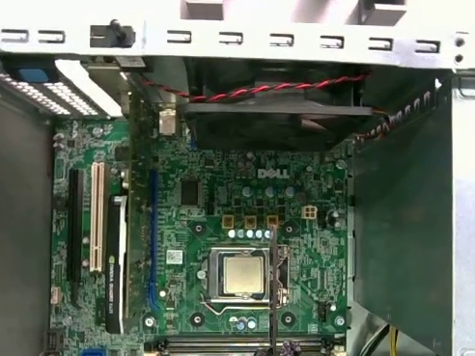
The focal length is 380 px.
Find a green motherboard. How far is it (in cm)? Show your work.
Location: (165, 224)
Edge pixels: (52, 256), (346, 268)
Span in the image = sqrt((346 - 52)^2 + (268 - 256)^2) = 294 px
Actual span: about 24.3 cm
Distance = focal length * actual span / span in the image = 380 * 24.3 / 294 = 31.4 cm
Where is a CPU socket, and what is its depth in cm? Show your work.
Location: (237, 270)
Edge pixels: (236, 247), (236, 303)
Span in the image = 303 - 247 = 56 px
Actual span: about 4.6 cm
Distance = focal length * actual span / span in the image = 380 * 4.6 / 56 = 31.2 cm
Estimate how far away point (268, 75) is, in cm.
17.8
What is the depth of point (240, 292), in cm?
31.3
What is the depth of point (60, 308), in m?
0.309
